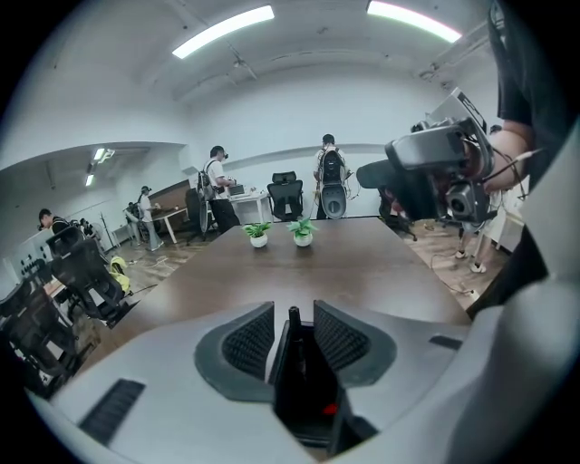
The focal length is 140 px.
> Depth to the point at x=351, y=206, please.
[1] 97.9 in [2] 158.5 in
1
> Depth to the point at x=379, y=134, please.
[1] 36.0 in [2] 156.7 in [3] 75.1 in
3
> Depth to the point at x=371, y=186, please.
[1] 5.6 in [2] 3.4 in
1
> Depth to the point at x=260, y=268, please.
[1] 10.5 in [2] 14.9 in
2
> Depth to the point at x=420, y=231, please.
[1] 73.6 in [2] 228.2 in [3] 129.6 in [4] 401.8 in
1
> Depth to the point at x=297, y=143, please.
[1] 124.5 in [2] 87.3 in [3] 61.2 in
2
